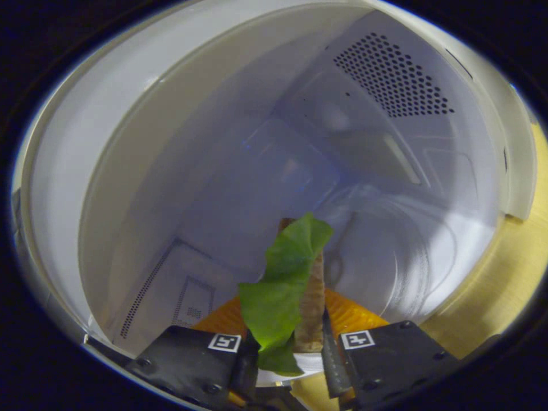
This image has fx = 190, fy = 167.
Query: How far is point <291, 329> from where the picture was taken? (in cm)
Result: Approximately 7.6cm.
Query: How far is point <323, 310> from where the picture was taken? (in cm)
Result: Approximately 8.8cm.
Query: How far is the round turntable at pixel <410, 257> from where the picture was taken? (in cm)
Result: Approximately 11.4cm.
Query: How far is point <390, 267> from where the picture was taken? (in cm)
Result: Approximately 12.5cm.
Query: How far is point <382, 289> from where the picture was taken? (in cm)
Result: Approximately 11.8cm.
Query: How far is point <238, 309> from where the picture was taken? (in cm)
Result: Approximately 9.1cm.
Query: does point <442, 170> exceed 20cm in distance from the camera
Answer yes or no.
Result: No.
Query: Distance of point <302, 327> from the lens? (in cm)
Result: Approximately 7.9cm.
